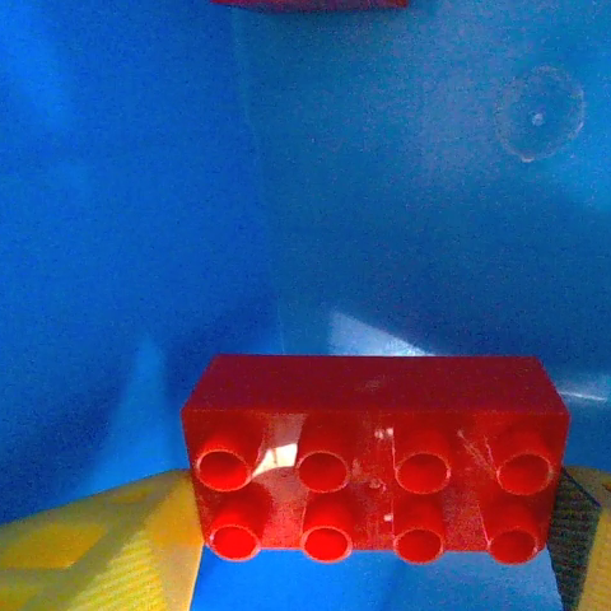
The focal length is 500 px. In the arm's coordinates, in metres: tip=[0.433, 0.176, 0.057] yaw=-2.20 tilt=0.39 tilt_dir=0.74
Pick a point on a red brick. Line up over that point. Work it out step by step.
Red brick: pixel (373, 433)
Spot straight below the gripper: (375, 495)
Gap right in the picture ≈ 0.002 m
Gap up in the picture ≈ 0.016 m
Picture right, in the arm's axes = (cos(yaw), sin(yaw)) = (cos(-2.20), sin(-2.20)) = (-0.589, -0.808)
Picture up, in the arm's axes = (-sin(yaw), cos(yaw)) = (0.808, -0.589)
Move = gap right · picture right + gap up · picture up = 0.002 · (-0.589, -0.808) + 0.016 · (0.808, -0.589) = (0.012, -0.011) m
Goal = tip + move = (0.433, 0.176) + (0.012, -0.011) = (0.445, 0.165) m
Length of the move = √(0.012² + (-0.011)²) = 0.016 m
Lined up before the move (within 0.02 m)? 0.016 < 0.02, so yes
